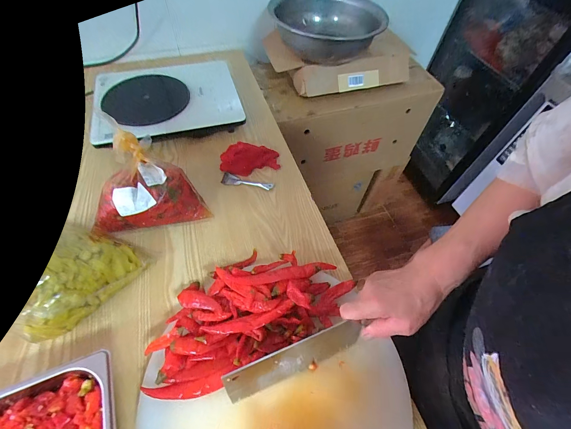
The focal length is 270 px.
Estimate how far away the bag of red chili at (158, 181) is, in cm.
51.6
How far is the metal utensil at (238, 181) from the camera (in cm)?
61.2
